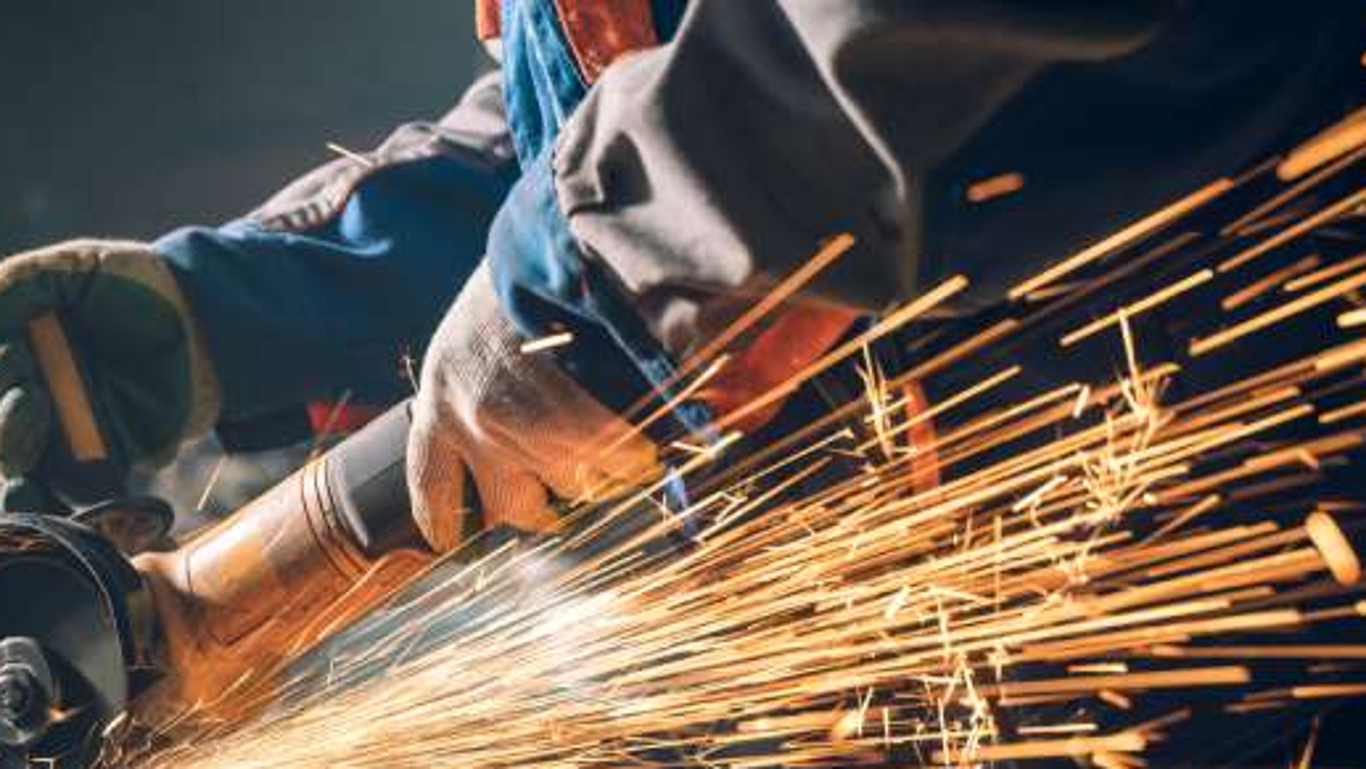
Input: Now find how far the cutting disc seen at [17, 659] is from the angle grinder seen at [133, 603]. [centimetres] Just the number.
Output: 5.1
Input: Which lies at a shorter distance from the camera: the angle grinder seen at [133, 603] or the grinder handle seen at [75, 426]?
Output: angle grinder
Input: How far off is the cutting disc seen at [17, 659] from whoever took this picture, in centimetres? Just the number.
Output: 82.6
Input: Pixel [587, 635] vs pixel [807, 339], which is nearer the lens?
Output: pixel [807, 339]
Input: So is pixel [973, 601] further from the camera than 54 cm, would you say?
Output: Yes
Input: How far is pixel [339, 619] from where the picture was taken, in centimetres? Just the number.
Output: 89.5
